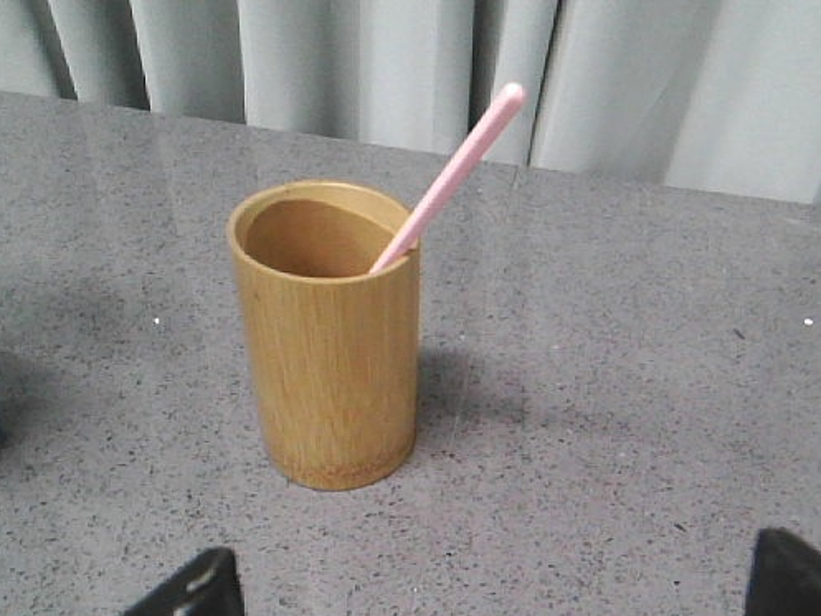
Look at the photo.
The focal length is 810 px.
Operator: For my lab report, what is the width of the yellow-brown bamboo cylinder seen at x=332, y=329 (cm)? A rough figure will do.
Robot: approximately 7 cm
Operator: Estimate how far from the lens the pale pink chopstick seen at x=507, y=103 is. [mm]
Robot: approximately 271 mm
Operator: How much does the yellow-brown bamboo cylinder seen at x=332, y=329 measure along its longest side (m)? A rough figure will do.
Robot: approximately 0.15 m
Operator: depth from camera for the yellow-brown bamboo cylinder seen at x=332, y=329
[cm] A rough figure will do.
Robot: approximately 33 cm
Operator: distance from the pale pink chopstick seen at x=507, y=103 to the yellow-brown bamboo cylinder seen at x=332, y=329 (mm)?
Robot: approximately 118 mm
